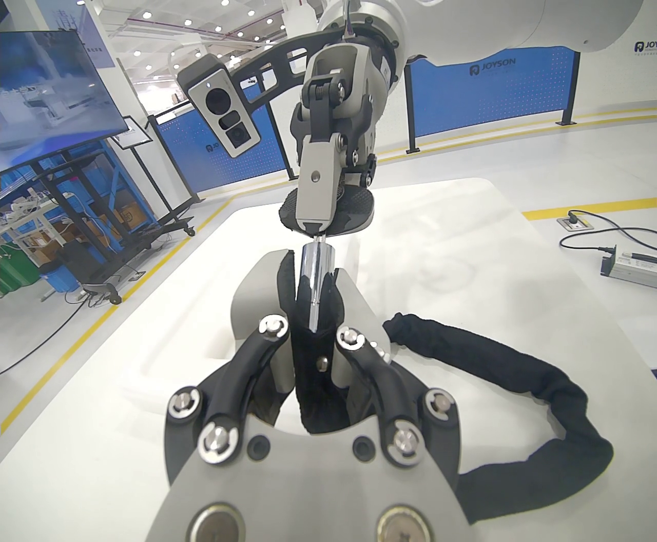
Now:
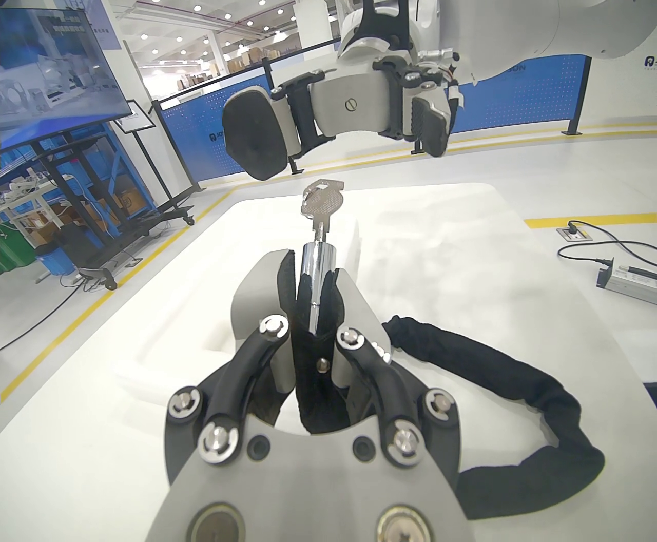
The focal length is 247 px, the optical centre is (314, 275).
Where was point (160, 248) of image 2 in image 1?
[162, 260]
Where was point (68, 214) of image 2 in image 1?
[70, 232]
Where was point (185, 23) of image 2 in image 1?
[176, 38]
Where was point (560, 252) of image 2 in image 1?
[562, 243]
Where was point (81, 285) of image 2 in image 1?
[86, 301]
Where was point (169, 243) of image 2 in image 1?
[171, 254]
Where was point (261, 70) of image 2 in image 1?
[253, 79]
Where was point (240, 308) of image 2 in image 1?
moved
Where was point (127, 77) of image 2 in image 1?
[122, 94]
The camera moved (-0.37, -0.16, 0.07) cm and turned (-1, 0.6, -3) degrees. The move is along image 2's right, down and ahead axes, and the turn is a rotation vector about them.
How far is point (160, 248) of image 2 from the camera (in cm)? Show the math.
In image 1: (162, 260)
Lens distortion: small
With the camera's turn undone = (162, 260) rotated by (1, -0.6, 3) degrees = (159, 247)
Shift in x = 159 − 160 = -1 px, too small to triangulate
Estimated depth ≈ 218.7 cm
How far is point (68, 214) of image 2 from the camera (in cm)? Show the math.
In image 1: (70, 232)
Lens distortion: too large to triangulate
Estimated depth ≈ 207.0 cm
